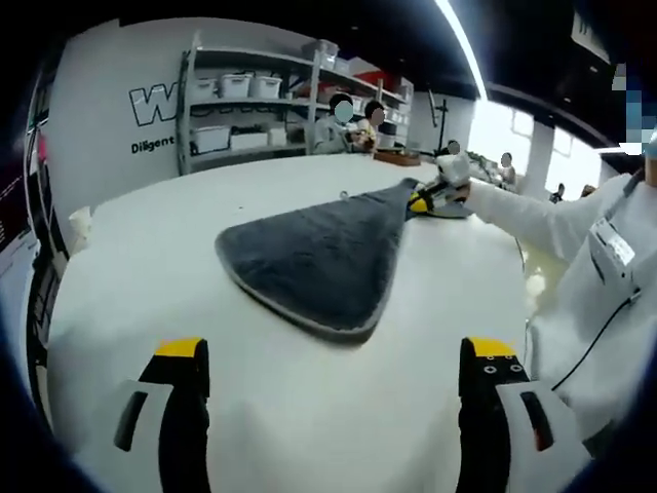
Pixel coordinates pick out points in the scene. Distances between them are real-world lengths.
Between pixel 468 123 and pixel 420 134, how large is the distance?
57.13 inches

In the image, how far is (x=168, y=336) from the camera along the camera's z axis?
168mm

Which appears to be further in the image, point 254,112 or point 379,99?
point 379,99

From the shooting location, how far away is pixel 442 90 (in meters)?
4.223

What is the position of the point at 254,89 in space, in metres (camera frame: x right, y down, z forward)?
(-0.828, -1.643, 1.748)

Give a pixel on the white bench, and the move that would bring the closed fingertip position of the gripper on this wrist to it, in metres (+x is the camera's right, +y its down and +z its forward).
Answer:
(153, 299), offset (-0.229, 0.018, 0.080)

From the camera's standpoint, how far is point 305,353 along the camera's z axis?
0.185 meters

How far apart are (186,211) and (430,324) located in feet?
1.813

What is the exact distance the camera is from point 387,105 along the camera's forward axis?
408.6 centimetres

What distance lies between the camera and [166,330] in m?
0.173

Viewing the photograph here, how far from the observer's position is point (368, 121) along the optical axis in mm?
2142

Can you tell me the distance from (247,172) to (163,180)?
1918 millimetres

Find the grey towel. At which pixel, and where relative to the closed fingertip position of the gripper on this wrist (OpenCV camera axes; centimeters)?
[320, 258], offset (-1.4, -3.3, 18.4)

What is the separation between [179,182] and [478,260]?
1.011 metres

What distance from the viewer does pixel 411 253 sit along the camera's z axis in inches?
14.24

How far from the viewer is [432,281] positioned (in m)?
0.295

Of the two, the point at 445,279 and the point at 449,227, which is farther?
the point at 449,227

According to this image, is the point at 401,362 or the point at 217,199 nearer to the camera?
the point at 401,362

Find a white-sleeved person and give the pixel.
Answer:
[575,236]

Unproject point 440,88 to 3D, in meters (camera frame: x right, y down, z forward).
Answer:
(2.908, -4.231, 4.180)
